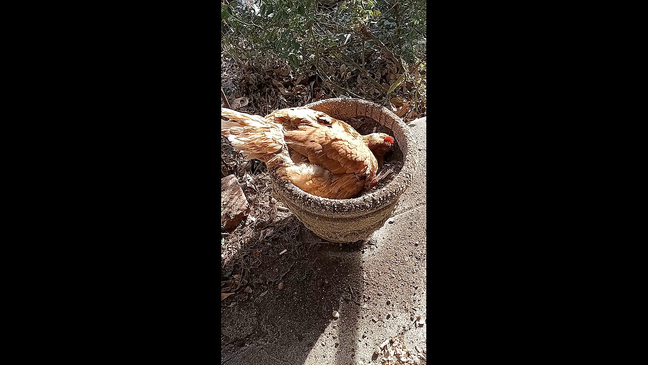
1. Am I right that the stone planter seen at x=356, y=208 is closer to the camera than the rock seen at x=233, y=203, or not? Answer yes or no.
Yes
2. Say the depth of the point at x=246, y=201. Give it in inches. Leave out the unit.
55.2
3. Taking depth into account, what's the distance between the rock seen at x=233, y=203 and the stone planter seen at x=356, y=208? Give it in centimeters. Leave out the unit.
52.5
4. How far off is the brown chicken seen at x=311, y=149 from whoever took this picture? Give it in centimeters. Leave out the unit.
105.9
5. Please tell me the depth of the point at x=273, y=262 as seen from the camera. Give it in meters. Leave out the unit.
1.307
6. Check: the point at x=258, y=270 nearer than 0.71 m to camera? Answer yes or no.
No
